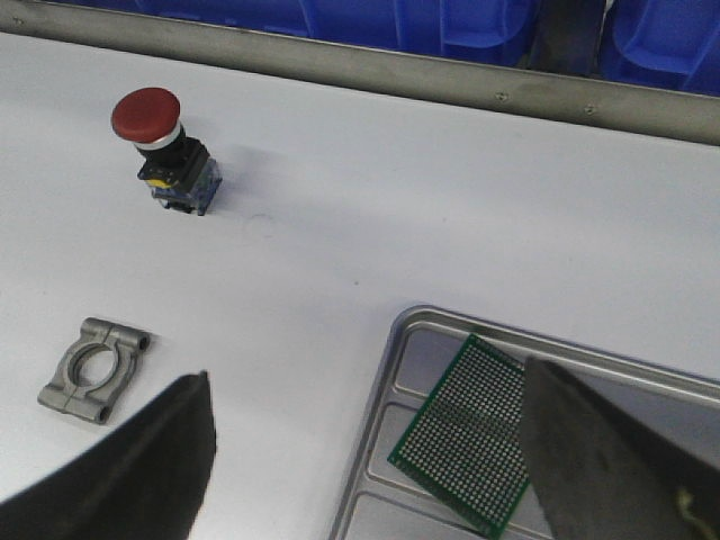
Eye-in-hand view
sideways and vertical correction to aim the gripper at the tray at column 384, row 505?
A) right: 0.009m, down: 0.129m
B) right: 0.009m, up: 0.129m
A

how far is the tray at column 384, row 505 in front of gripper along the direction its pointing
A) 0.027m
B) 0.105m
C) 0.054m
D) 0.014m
B

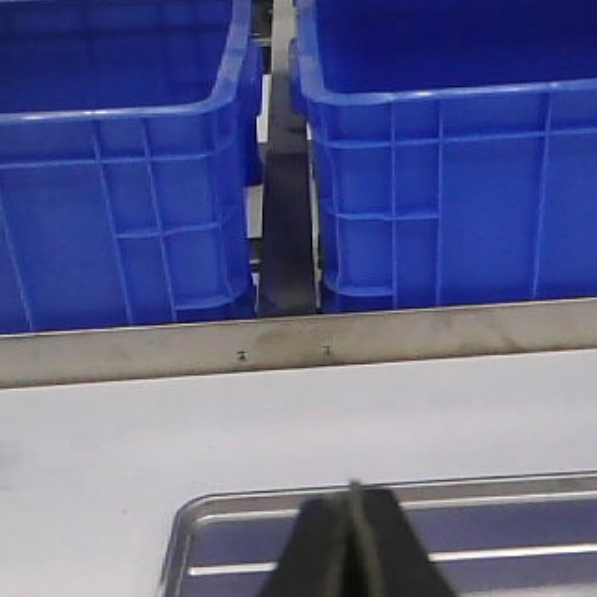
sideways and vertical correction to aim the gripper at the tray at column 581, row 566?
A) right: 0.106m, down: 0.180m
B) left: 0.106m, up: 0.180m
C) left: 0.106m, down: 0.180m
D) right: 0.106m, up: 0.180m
A

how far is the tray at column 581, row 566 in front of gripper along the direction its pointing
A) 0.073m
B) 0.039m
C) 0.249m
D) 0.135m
C

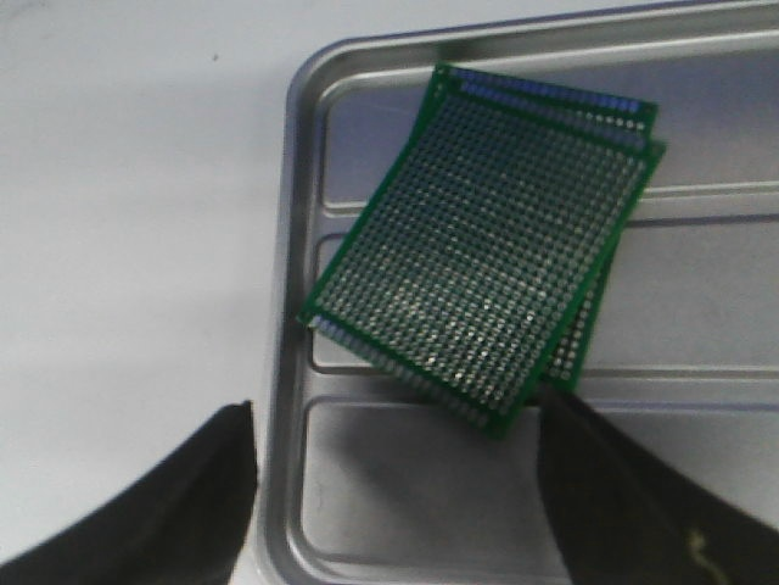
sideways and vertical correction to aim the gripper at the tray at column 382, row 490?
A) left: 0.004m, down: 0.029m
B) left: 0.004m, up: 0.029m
A

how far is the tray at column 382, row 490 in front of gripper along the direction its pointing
0.021m

